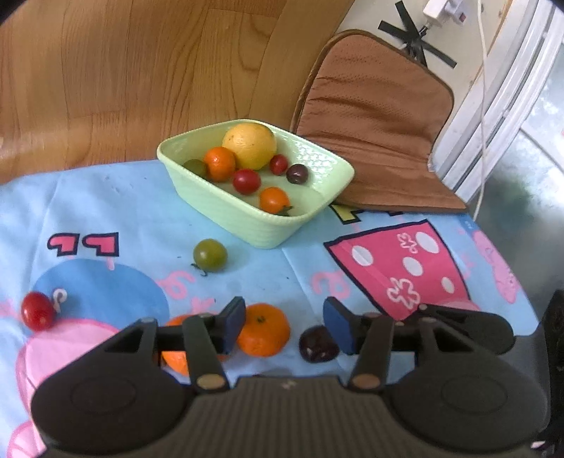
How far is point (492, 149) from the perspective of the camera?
44.2 centimetres

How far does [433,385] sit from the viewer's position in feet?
0.169

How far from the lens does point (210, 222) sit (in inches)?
9.63

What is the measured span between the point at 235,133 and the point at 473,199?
22.17 inches

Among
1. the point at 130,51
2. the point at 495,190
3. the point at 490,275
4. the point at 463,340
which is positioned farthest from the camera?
the point at 495,190

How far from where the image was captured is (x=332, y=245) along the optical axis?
269mm

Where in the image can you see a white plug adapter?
(445, 10)

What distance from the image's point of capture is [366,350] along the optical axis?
76 mm

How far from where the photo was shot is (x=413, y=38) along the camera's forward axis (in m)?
0.308

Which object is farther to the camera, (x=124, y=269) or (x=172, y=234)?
(x=172, y=234)

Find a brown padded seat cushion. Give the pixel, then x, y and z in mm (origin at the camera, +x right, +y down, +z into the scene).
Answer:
(373, 130), at (157, -207, 436)

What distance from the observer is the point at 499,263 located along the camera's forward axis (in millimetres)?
370

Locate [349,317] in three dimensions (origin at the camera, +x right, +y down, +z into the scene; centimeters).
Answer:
(2.7, 3.3, 11.0)

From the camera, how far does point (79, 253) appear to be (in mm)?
174

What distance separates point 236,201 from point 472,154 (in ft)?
2.008

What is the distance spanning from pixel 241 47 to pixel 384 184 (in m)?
0.290

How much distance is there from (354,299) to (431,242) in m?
0.182

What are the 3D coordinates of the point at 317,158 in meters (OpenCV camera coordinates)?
(0.037, -0.107, 0.322)
